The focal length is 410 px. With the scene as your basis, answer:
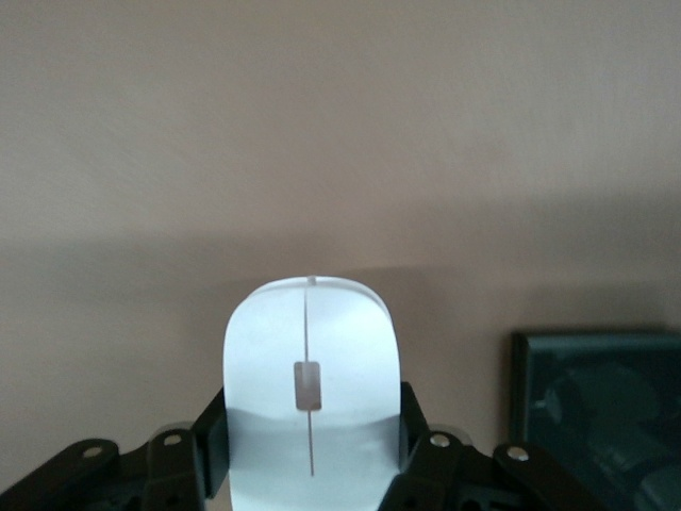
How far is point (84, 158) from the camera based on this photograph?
0.177m

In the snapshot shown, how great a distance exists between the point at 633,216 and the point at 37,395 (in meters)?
0.284

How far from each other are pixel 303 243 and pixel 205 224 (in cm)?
4.4

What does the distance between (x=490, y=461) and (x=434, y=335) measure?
78mm

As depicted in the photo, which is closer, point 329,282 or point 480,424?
point 329,282

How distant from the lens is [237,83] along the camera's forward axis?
172 millimetres

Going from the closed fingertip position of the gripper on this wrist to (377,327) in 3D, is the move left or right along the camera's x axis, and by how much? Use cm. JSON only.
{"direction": "right", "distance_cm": 2.0}

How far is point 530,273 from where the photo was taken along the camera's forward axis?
18.2cm

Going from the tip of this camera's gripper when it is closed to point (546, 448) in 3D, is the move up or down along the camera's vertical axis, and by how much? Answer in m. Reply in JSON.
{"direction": "down", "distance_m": 0.021}

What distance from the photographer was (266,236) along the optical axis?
181 mm

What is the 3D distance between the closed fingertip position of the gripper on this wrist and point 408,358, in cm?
4.9

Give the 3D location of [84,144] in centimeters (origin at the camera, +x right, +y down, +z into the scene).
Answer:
(-11.2, -5.0, 17.6)

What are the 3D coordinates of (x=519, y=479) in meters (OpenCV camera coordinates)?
(0.042, 0.052, 0.097)

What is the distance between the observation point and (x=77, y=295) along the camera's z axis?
0.609ft

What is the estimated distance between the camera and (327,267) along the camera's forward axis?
183 mm

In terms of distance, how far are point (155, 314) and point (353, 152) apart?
115mm

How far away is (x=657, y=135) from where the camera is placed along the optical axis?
0.174 meters

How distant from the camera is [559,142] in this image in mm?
174

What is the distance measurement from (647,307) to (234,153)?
0.641 ft

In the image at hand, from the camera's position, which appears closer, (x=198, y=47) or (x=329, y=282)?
(x=329, y=282)

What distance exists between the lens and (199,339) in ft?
0.617

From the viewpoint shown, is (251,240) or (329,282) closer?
(329,282)

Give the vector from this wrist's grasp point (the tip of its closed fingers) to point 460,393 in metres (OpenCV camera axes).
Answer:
(0.064, -0.001, 0.026)

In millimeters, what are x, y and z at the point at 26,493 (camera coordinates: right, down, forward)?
(-71, 52, 92)
